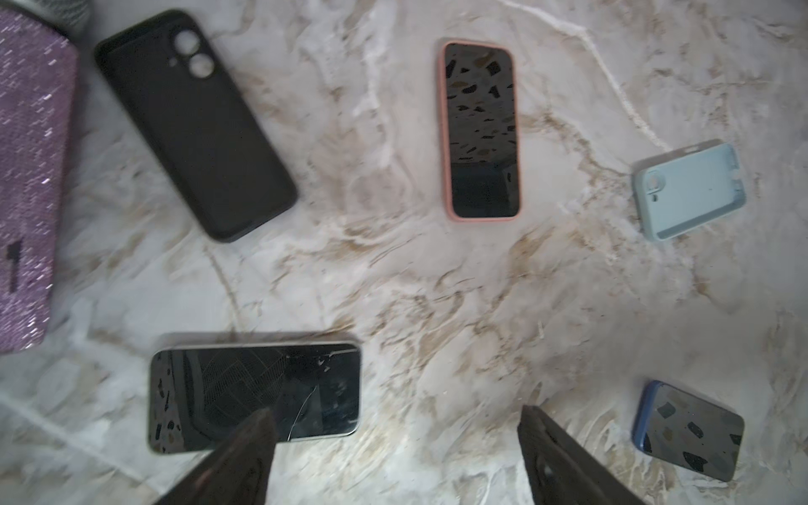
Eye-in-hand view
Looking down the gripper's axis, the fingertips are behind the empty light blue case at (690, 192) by 25.3cm.
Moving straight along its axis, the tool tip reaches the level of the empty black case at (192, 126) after 17.1cm.
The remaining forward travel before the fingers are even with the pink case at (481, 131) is 21.7cm.
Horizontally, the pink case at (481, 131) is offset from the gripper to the right.
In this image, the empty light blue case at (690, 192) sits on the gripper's right.
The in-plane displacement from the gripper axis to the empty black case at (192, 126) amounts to 14.9cm left and 7.9cm up.
